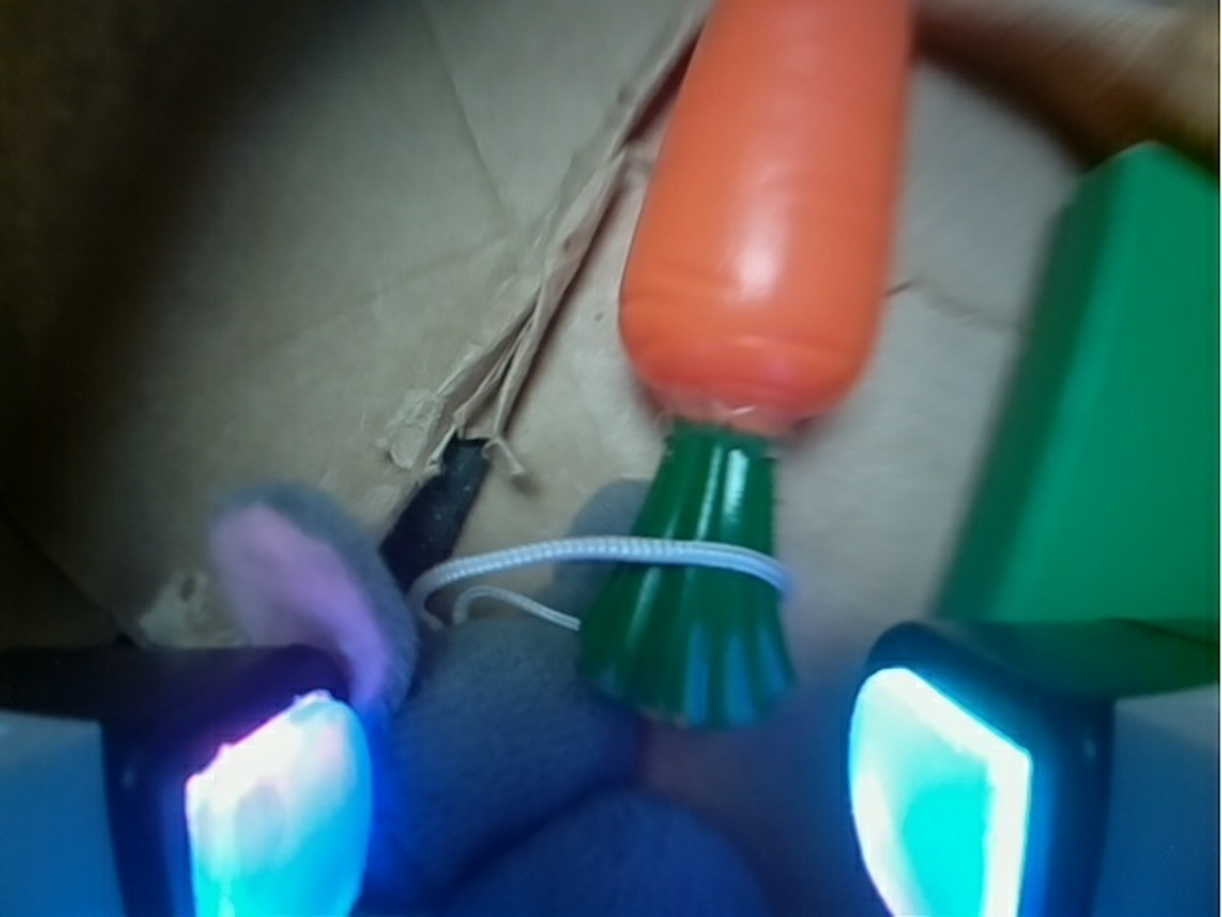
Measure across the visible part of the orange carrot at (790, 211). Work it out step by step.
Real span ≈ 2.7 cm
Edges: (650, 192), (890, 225)
Span in pixels = √((890 - 650)² + (225 - 192)²) = 242 px
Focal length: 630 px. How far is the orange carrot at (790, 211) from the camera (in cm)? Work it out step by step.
Distance from the camera = focal length · real span / span in pixels = 630 · 2.7 / 242 = 7.0 cm
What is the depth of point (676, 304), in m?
0.066
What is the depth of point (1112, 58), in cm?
7.1
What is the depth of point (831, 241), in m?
0.065
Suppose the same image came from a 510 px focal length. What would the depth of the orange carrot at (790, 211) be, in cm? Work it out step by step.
Distance from the camera = focal length · real span / span in pixels = 510 · 2.7 / 242 = 5.7 cm
